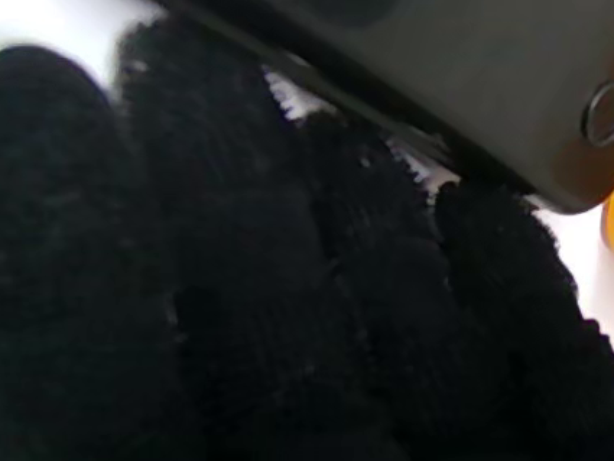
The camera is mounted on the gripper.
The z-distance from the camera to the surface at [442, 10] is 4.7 in.
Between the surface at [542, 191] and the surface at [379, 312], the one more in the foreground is the surface at [379, 312].
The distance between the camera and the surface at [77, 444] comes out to 3.3 in.
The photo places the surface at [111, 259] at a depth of 3.7 in.
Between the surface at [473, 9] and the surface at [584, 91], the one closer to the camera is the surface at [473, 9].
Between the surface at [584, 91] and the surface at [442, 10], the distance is 1.6 in.
